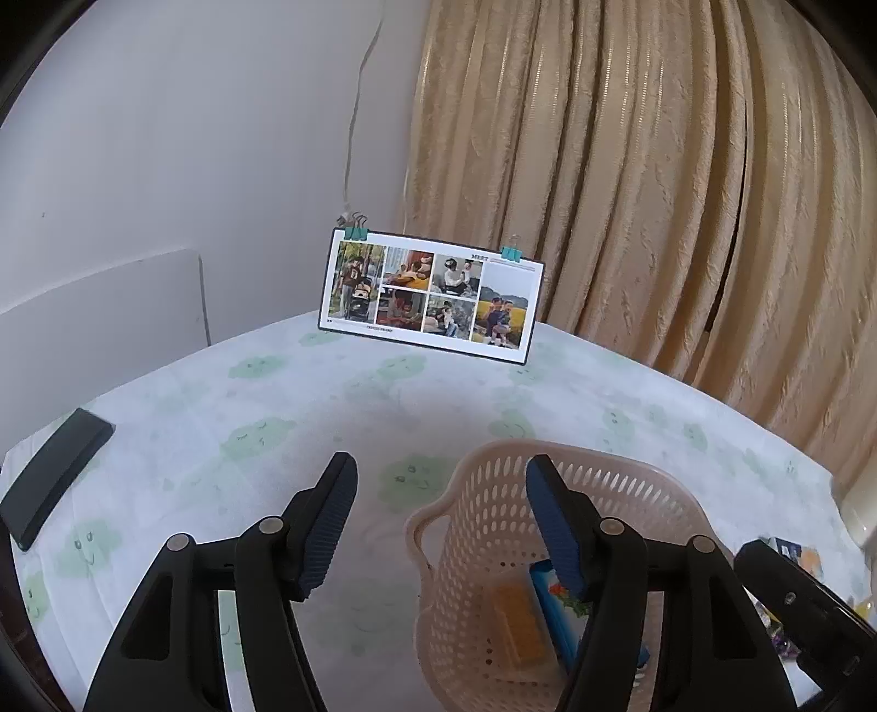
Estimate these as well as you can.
is there a blue snack pack here
True or false? True
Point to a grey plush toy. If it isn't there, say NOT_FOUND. NOT_FOUND
Locate a beige perforated basket and estimate the distance from the camera (cm). If it isn't there, say NOT_FOUND. (x=494, y=526), 20.1 centimeters
Find a tan curtain and give the pixel. If it isn't there, say NOT_FOUND. (x=658, y=191)
